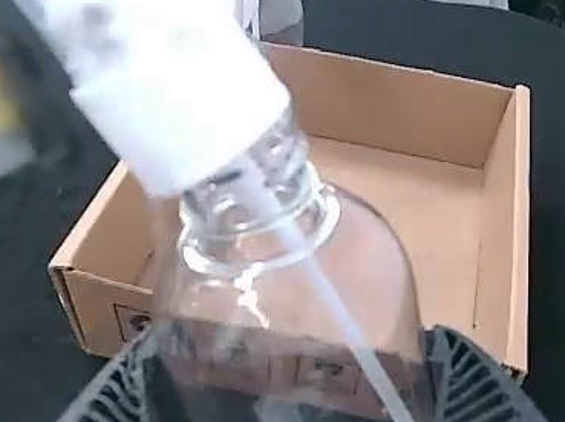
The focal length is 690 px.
estimated 3D distance, point (481, 8) to point (103, 301) - 30.4 cm
point (55, 367) distance to camera - 25.7 cm
viewer distance to point (103, 324) - 24.2 cm
point (103, 301) depth from viewpoint - 23.2 cm
est. distance point (348, 118) to point (103, 324) - 15.2 cm
point (233, 280) distance from lens - 9.5 cm
